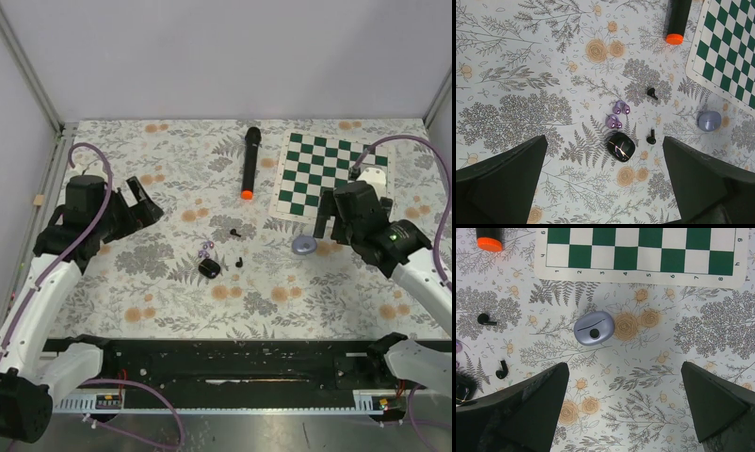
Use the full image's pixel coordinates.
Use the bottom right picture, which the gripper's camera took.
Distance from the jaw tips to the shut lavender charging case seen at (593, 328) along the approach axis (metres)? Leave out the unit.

0.126

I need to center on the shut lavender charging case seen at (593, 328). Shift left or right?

left

